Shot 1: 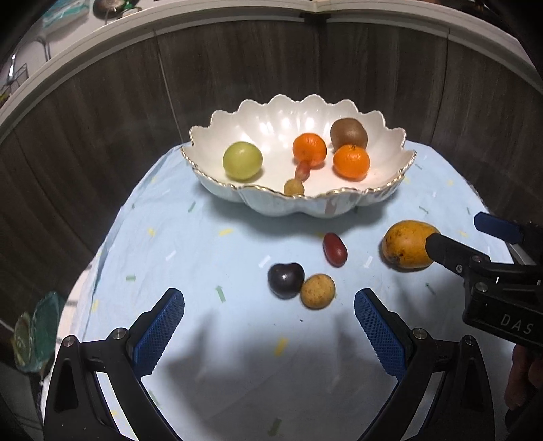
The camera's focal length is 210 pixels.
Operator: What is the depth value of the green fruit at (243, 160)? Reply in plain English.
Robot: The distance from the camera to the green fruit at (243, 160) is 22.7cm.
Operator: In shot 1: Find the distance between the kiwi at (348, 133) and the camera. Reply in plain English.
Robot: The scene depth at the kiwi at (348, 133) is 24.6cm.
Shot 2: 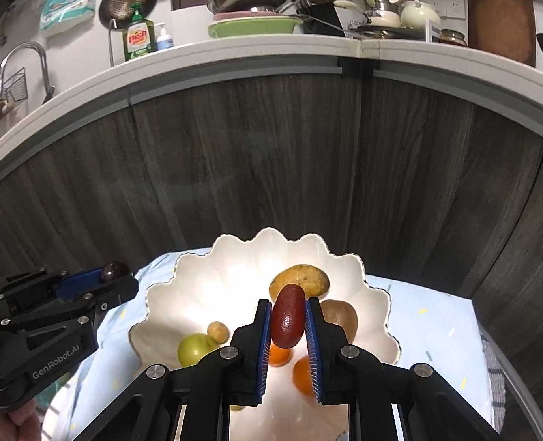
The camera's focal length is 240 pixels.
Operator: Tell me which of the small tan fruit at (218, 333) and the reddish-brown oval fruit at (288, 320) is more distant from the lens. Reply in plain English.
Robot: From the camera's viewpoint, the farther of the small tan fruit at (218, 333) and the reddish-brown oval fruit at (288, 320) is the small tan fruit.
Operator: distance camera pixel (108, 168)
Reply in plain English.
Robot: Along the camera's viewing axis, pixel (108, 168) is 36.5cm out.
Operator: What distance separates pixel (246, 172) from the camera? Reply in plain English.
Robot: Looking through the camera, pixel (246, 172) is about 47.6cm away.
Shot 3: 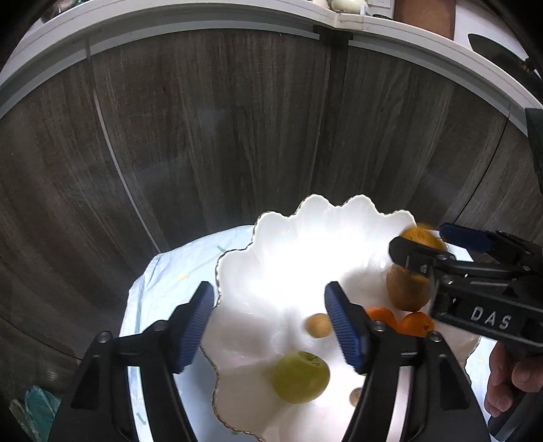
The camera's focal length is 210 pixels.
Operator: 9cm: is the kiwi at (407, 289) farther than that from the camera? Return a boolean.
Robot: True
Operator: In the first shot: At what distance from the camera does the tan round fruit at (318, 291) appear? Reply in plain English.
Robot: The estimated depth of the tan round fruit at (318, 291) from the camera is 14.3cm.
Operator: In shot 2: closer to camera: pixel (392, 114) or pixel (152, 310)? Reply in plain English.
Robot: For pixel (392, 114) versus pixel (152, 310), closer to the camera is pixel (152, 310).
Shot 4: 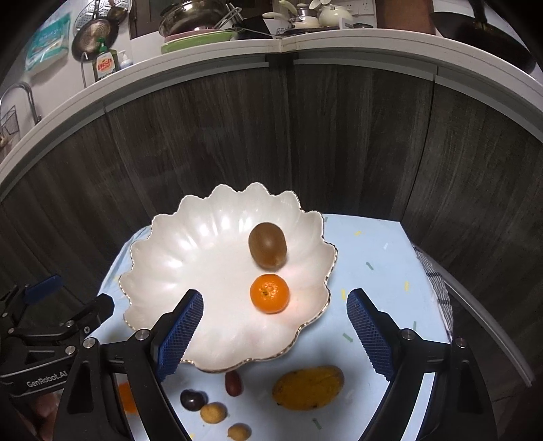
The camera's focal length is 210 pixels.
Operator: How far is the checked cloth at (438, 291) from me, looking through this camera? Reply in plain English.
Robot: The z-distance from the camera to the checked cloth at (438, 291) is 23.6cm.
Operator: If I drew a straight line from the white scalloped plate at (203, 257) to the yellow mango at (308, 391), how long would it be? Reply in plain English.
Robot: The white scalloped plate at (203, 257) and the yellow mango at (308, 391) are 24.8cm apart.
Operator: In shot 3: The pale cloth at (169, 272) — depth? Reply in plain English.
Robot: The pale cloth at (169, 272) lies at roughly 23.2cm from the camera.
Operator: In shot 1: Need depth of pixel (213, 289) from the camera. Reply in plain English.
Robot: Relative to the camera, pixel (213, 289) sits at a depth of 17.1cm.
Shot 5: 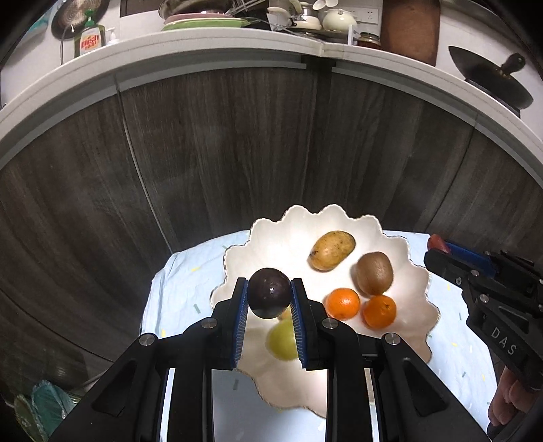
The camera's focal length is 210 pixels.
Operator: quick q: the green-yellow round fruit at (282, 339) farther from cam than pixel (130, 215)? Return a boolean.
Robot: False
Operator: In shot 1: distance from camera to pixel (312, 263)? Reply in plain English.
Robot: Relative to the camera, pixel (312, 263) sits at a depth of 18.3cm.
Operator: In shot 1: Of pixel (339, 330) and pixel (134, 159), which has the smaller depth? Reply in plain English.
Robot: Pixel (339, 330) and pixel (134, 159) differ in depth, and the closer of them is pixel (339, 330).
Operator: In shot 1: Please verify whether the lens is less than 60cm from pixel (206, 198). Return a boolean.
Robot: True
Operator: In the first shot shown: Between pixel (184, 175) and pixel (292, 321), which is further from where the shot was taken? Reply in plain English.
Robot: Comparing pixel (292, 321) with pixel (184, 175), the object at greater depth is pixel (184, 175).
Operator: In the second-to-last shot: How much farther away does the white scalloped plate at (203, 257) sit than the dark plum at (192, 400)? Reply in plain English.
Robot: The distance from the camera to the white scalloped plate at (203, 257) exceeds that to the dark plum at (192, 400) by 16.1cm.
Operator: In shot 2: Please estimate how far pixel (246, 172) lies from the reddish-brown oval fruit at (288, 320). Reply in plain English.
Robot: Going straight from pixel (246, 172) to the reddish-brown oval fruit at (288, 320) covers 40.2cm.
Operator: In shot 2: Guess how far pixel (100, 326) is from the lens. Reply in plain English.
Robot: The z-distance from the camera to pixel (100, 326) is 28.0cm.
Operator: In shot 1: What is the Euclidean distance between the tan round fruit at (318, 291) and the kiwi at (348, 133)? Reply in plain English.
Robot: The distance from the tan round fruit at (318, 291) to the kiwi at (348, 133) is 21.6cm.
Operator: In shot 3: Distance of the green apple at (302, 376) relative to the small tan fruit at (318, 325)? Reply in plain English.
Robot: distance from the small tan fruit at (318, 325) to the green apple at (302, 376) is roughly 6.7cm
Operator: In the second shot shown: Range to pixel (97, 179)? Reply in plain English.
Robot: The range from the camera to pixel (97, 179) is 36.6cm.
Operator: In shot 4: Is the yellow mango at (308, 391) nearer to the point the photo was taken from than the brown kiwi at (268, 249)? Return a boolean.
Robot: True
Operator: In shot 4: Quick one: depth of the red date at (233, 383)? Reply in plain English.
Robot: The red date at (233, 383) appears at a camera distance of 18.1cm.
